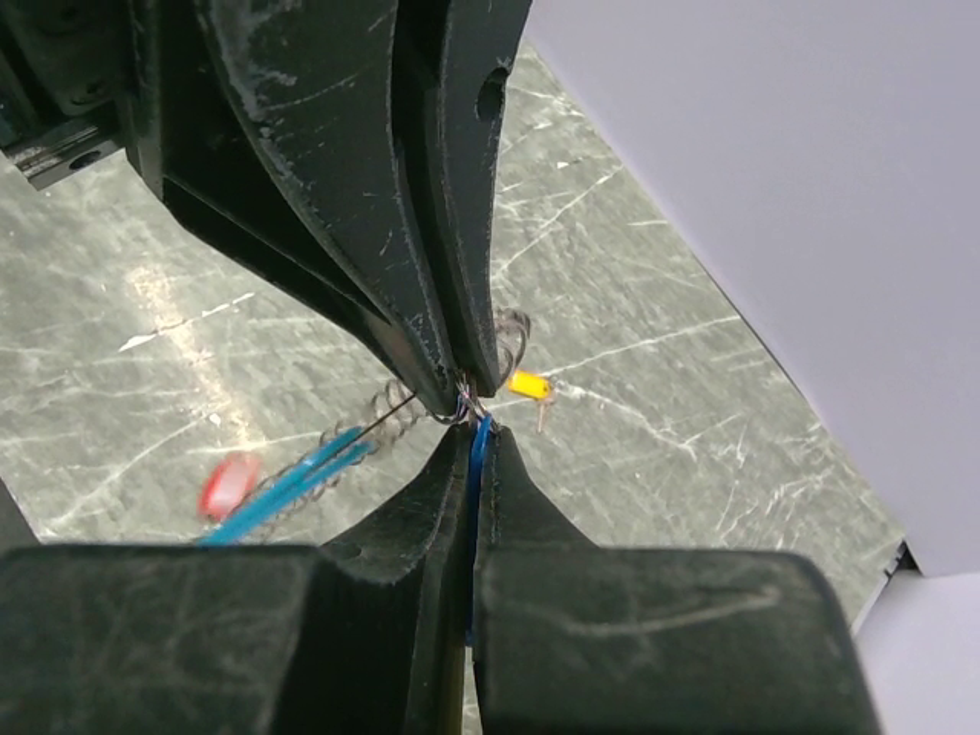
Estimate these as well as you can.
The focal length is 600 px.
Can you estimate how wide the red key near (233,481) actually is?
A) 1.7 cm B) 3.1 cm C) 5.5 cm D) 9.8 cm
B
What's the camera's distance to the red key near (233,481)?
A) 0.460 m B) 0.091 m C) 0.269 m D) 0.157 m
A
